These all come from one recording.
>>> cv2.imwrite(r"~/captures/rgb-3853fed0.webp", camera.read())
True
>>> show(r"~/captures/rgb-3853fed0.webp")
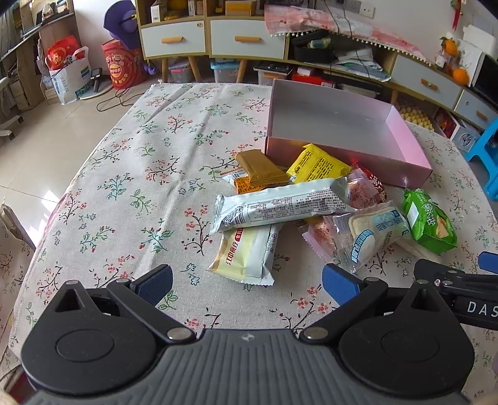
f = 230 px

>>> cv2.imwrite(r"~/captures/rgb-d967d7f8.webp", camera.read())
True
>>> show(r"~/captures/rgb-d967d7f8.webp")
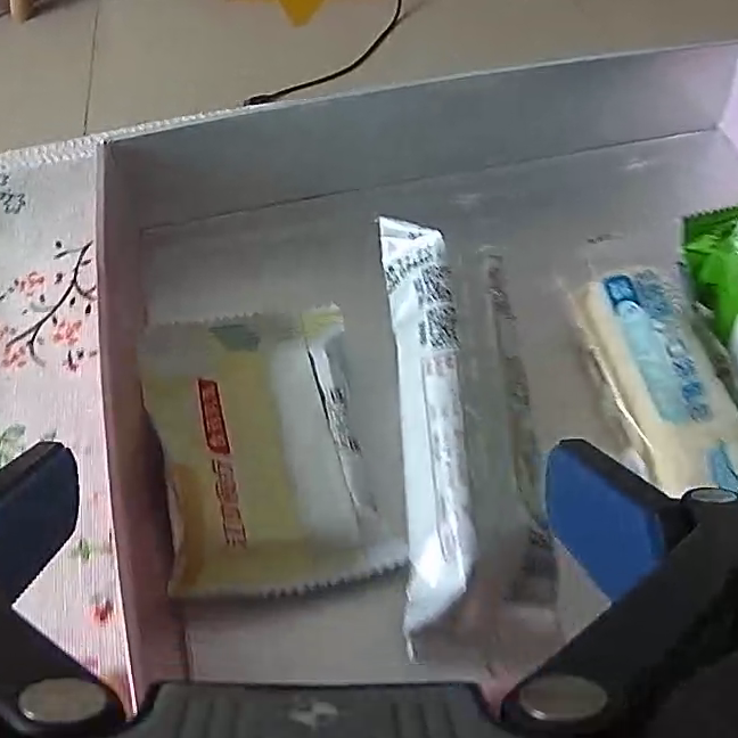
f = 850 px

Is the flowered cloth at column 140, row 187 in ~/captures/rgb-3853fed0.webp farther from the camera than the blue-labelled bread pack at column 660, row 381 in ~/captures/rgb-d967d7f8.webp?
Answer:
Yes.
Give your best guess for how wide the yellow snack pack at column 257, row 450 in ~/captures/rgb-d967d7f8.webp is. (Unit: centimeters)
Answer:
~5.1 cm.
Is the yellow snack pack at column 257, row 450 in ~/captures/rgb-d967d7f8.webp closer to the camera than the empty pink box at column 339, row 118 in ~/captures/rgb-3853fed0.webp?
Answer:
Yes.
